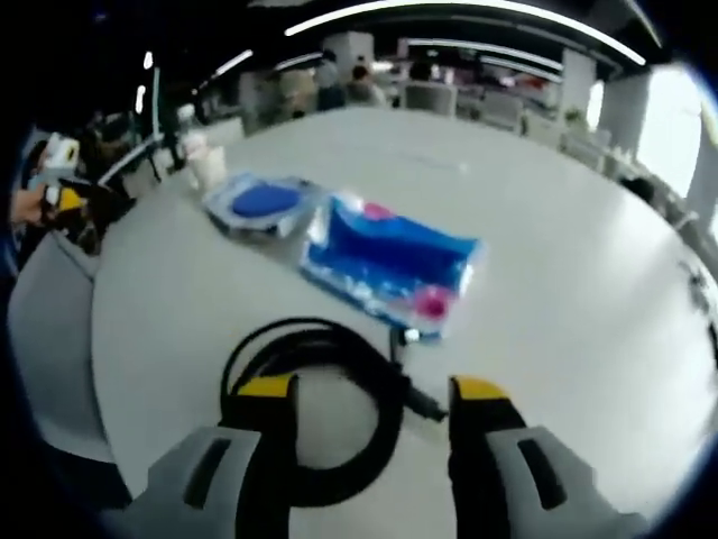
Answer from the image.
Query: Looking at this photo, what's the depth of the paper cup at 208,166? No need to be exact. Don't use digits.
Result: eleven inches
Query: camera to the blue disc packet at 264,203 distance pls
No need to be exact. Don't use digits.
Result: ten inches
Query: Report the depth value at the blue wipes pack at 388,264. No need to be exact. Don't use digits.
Result: seven inches
Query: Estimate depth: the surface at 180,275. No need to be exact. Don't use digits.
Result: eight inches
Query: What distance separates the surface at 560,225 from the blue wipes pack at 388,264? No need to be exact. Don't use digits.
Result: ten inches
Query: What's the distance to the surface at 470,345 from the camera position? No need to be exact. Don't use digits.
Result: six inches
Query: Estimate the true distance between the paper cup at 208,166 and the blue disc packet at 264,203. No need to be exact. Don't use digits.
Result: six inches
Query: What's the camera's distance to the surface at 342,390? No need to be exact. Don't use digits.
Result: five inches
